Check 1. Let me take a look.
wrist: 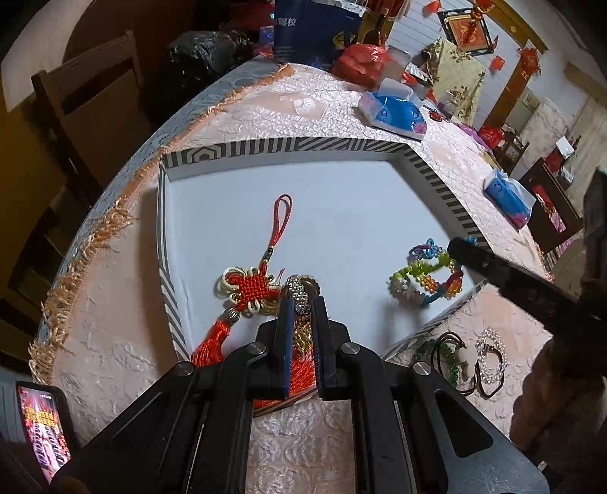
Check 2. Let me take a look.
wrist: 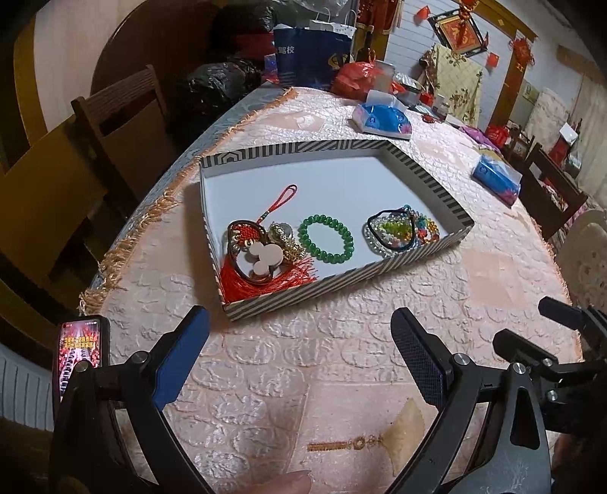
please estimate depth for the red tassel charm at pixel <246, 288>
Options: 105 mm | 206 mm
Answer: 206 mm
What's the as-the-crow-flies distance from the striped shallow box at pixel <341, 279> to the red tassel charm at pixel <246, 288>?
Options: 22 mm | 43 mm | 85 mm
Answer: 85 mm
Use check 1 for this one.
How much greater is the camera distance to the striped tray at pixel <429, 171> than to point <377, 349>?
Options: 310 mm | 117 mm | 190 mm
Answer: 117 mm
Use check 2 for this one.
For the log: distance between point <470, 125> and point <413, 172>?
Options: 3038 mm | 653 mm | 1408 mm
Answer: 3038 mm
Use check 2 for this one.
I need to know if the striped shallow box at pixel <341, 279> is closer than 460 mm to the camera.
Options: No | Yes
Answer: Yes
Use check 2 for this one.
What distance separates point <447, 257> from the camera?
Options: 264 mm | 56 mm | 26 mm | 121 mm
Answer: 264 mm
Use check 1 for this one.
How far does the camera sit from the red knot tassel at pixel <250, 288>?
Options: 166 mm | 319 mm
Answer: 166 mm
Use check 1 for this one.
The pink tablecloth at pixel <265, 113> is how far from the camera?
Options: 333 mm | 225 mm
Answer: 333 mm
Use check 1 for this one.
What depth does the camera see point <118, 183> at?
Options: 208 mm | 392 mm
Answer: 208 mm
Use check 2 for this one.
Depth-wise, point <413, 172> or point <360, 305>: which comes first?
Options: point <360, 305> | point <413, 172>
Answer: point <360, 305>
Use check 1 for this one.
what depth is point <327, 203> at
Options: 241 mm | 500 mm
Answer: 241 mm
